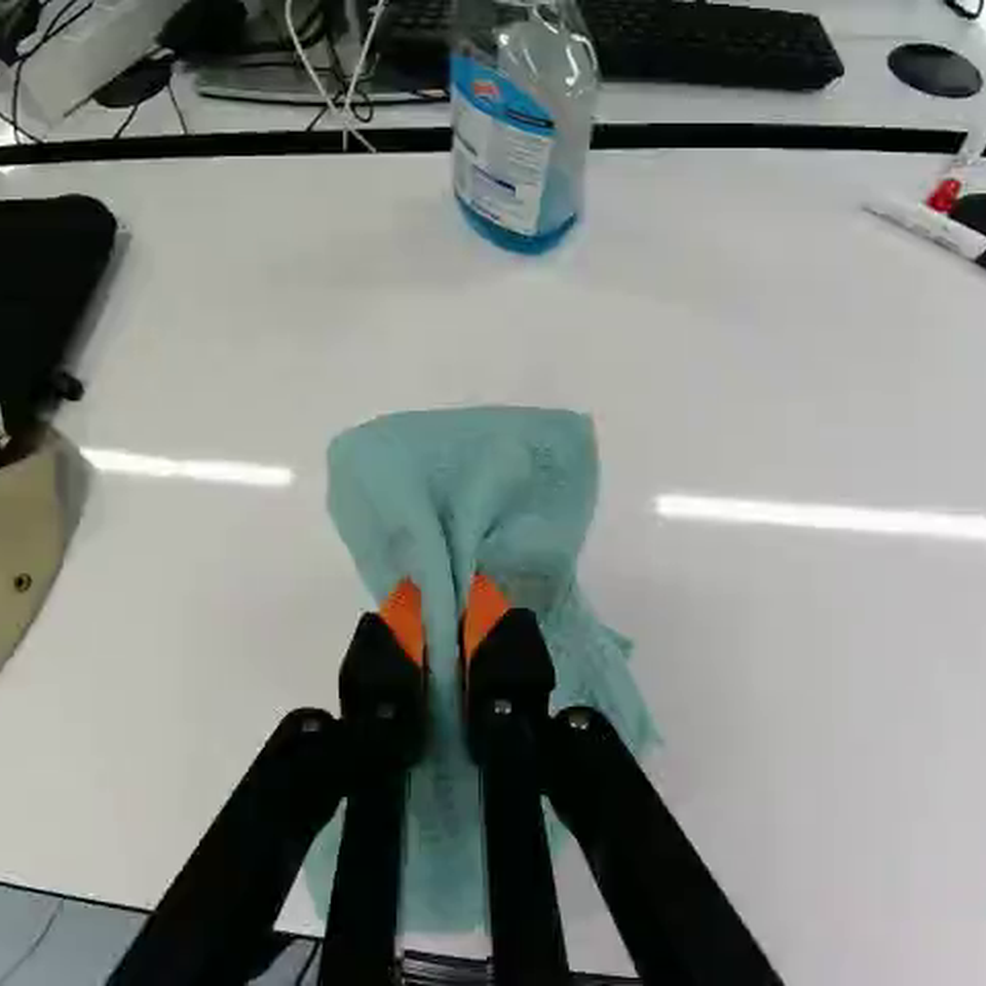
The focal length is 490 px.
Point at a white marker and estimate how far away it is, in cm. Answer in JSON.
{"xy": [925, 222], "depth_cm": 37.2}
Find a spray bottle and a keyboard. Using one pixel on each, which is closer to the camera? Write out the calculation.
Spray bottle: pixel (522, 134), depth ≈ 32.0 cm
Keyboard: pixel (699, 42), depth ≈ 44.0 cm
Comparison: 32.0 < 44.0
Answer: spray bottle
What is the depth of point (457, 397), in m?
0.35
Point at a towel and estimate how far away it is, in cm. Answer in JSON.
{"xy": [473, 483], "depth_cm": 15.7}
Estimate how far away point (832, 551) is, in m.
0.29
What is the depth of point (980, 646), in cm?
26.9
